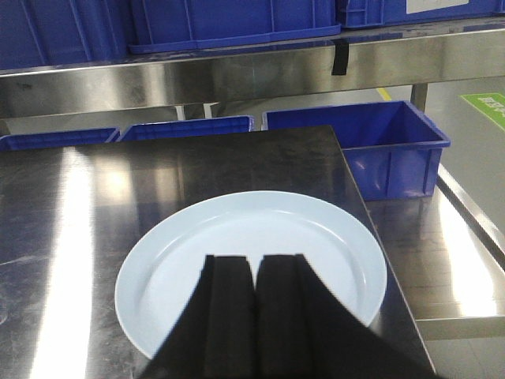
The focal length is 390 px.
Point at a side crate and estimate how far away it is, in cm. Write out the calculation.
Pixel: (357, 13)
Opposite edges: (338, 14), (494, 14)
Size in the image = 494 - 338 = 156 px
True size ≈ 25.3 cm
Distance from the camera = focal length * true size / size in the image = 390 * 25.3 / 156 = 63.2 cm
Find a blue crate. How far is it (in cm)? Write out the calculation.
Pixel: (169, 25)
Opposite edges: (136, 26), (339, 26)
Size in the image = 339 - 136 = 203 px
True size ≈ 32.9 cm
Distance from the camera = focal length * true size / size in the image = 390 * 32.9 / 203 = 63.2 cm
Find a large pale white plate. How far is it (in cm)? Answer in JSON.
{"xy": [256, 224], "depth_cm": 34.4}
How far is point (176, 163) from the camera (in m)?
0.475
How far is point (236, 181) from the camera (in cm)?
42.1
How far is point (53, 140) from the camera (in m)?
1.239
